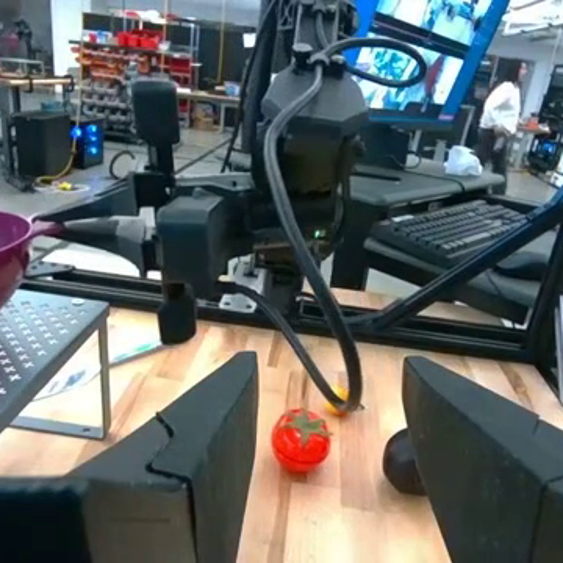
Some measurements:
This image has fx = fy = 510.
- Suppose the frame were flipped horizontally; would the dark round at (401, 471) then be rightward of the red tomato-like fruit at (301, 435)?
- No.
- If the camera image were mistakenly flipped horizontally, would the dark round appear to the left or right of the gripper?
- Left.
